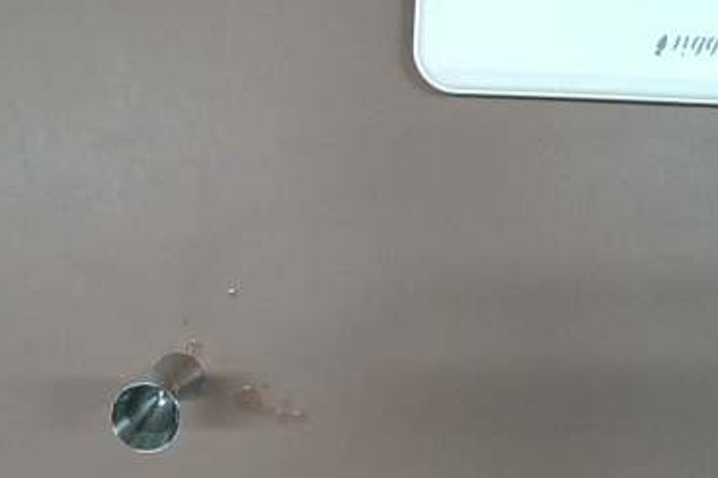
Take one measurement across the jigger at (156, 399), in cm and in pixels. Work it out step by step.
True size: about 3.7 cm
Opposite edges: (130, 386), (179, 411)
Apparent size = sqrt((179 - 130)^2 + (411 - 386)^2) = 55 px
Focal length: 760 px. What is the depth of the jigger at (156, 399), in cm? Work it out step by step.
Distance from the camera = focal length * true size / apparent size = 760 * 3.7 / 55 = 51.1 cm
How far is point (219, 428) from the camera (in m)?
0.619
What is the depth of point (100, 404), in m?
0.619
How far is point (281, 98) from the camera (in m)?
0.596
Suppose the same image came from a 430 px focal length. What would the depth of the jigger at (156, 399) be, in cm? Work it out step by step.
Distance from the camera = focal length * true size / apparent size = 430 * 3.7 / 55 = 28.9 cm
